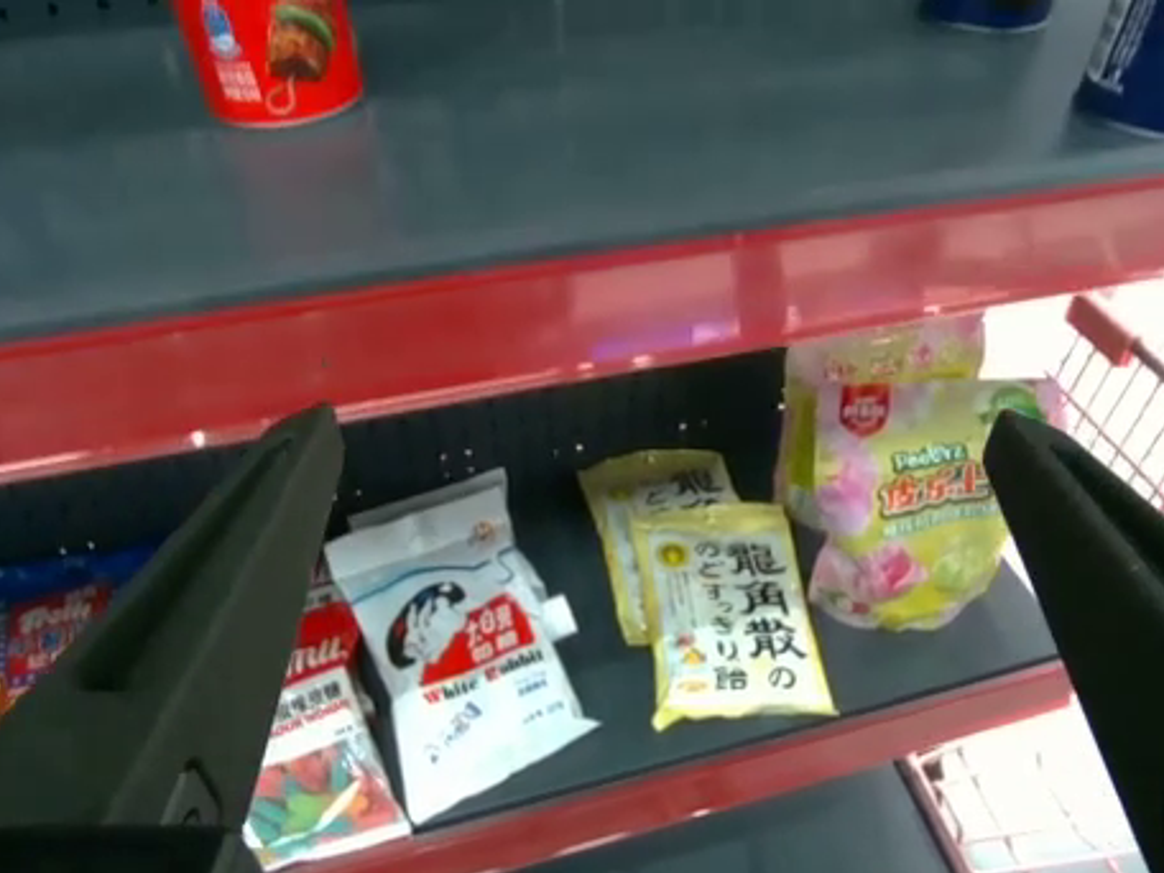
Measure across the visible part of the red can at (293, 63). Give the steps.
Real size ≈ 6.4 cm
Endpoints: (195, 63), (356, 63)
Size in pixels = 356 - 195 = 161 px
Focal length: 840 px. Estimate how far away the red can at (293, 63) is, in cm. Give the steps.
Depth = focal length * real size / size in pixels = 840 * 6.4 / 161 = 33.4 cm
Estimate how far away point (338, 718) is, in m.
0.565
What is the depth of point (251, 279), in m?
0.257
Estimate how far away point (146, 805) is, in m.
0.072
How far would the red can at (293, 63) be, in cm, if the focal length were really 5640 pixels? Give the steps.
Depth = focal length * real size / size in pixels = 5640 * 6.4 / 161 = 224.2 cm
